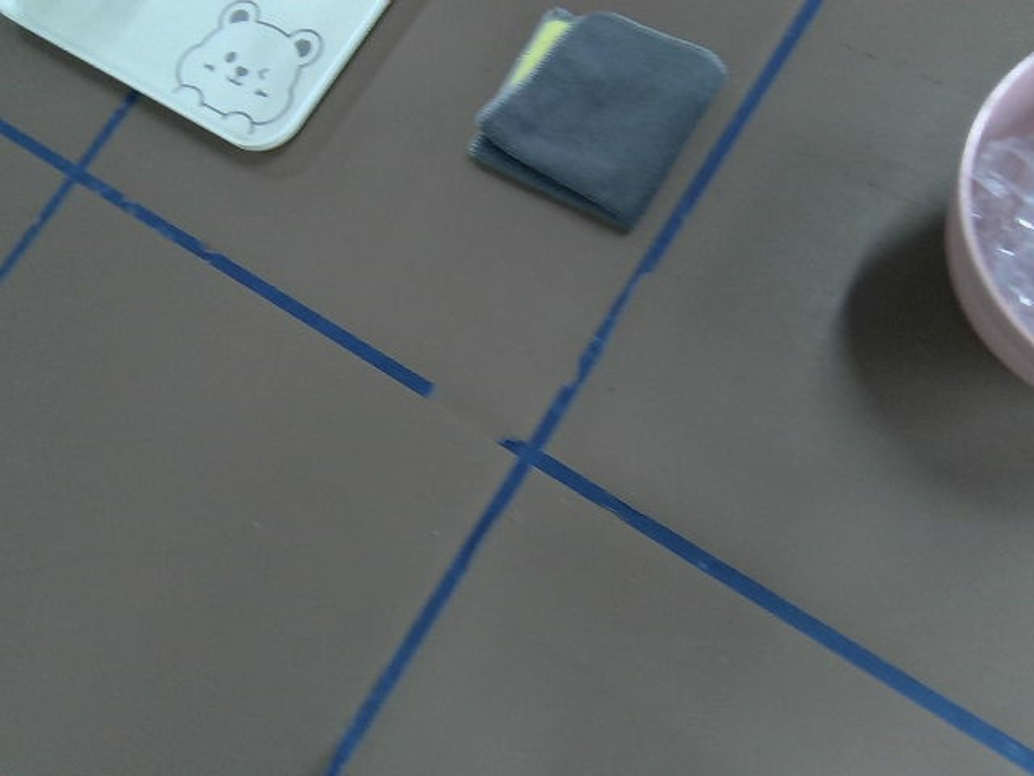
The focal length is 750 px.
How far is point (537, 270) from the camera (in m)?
0.464
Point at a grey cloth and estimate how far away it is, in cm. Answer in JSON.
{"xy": [593, 130], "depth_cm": 46.5}
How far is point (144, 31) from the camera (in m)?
0.565
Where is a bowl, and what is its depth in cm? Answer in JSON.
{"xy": [1007, 112], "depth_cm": 36.2}
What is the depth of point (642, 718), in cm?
38.9
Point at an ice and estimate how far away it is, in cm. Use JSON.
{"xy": [1004, 170], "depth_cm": 37.8}
